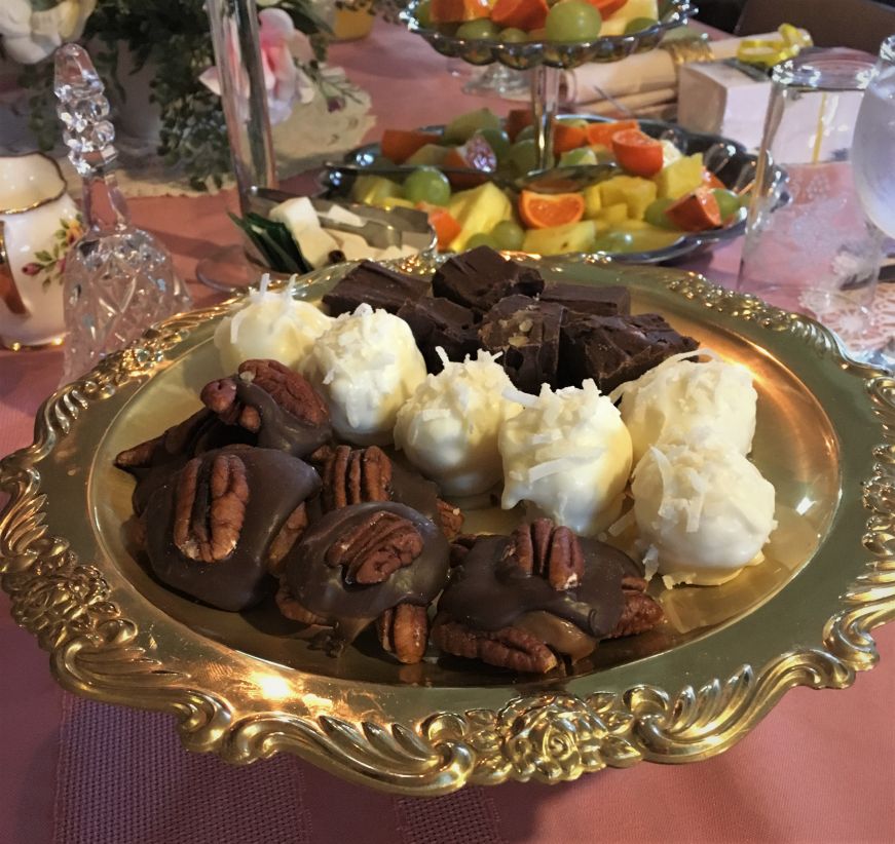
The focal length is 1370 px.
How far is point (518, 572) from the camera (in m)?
0.403
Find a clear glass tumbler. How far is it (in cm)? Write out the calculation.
Location: (813, 197)
Edges: (813, 51), (817, 318)
Apparent span = sqrt((817 - 813)**2 + (318 - 51)**2) = 267 px
True span ~ 12.1 cm
Distance = focal length * true span / apparent span = 1370 * 12.1 / 267 = 62.1 cm
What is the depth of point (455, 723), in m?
0.383
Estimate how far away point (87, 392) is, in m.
0.494
